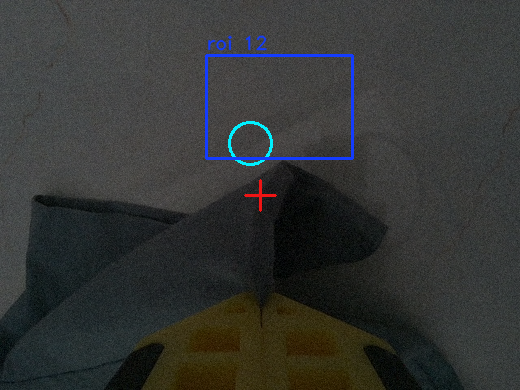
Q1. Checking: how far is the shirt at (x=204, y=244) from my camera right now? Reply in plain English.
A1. About 133mm from the camera.

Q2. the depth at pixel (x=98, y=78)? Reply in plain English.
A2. The camera is 172mm from pixel (x=98, y=78).

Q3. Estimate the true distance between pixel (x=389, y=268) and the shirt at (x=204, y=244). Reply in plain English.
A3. My estimate is 86mm.

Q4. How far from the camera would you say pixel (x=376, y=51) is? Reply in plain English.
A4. Its depth is about 140mm.

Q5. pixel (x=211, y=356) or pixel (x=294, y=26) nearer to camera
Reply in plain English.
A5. The closer one is pixel (x=211, y=356).

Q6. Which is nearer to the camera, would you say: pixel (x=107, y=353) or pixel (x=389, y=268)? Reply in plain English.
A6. Going with pixel (x=389, y=268).

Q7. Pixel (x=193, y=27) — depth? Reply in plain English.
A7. About 157mm from the camera.

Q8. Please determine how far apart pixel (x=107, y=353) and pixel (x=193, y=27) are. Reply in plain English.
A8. Around 180mm.

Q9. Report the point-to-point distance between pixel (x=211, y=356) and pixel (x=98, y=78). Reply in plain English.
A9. It's about 165mm.

